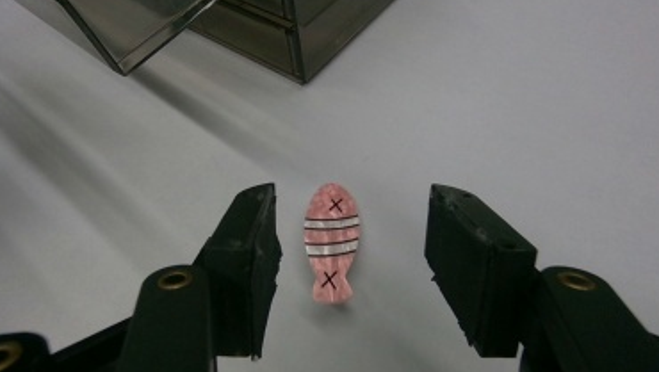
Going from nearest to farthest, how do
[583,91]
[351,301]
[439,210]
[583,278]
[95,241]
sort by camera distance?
[583,278] < [439,210] < [351,301] < [95,241] < [583,91]

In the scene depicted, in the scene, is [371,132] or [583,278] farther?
[371,132]

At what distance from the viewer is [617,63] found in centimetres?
20.3

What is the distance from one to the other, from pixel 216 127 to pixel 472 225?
0.518 ft

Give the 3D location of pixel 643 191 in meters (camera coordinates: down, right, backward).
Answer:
(0.002, 0.131, -0.163)

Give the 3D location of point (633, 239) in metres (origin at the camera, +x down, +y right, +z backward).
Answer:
(0.021, 0.119, -0.153)

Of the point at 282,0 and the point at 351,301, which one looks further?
the point at 282,0

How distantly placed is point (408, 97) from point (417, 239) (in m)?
0.080

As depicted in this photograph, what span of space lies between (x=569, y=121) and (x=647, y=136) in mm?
32

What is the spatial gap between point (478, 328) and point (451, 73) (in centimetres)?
16.7

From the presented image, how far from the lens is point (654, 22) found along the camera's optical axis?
216 millimetres

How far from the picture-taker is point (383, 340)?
14.0 centimetres

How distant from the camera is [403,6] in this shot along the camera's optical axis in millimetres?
241

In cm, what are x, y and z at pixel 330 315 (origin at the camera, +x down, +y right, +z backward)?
(4.9, 0.0, -14.5)

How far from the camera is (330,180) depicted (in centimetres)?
17.7

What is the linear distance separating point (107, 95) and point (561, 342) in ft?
0.792

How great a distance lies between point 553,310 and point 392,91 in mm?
161

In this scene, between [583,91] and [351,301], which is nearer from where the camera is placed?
[351,301]

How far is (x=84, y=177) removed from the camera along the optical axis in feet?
0.620

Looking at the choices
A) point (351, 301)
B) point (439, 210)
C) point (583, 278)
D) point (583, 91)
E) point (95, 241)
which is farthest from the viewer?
point (583, 91)

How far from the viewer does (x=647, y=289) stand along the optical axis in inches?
5.62

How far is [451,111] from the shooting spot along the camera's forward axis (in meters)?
0.194

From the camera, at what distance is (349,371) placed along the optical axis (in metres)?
0.135
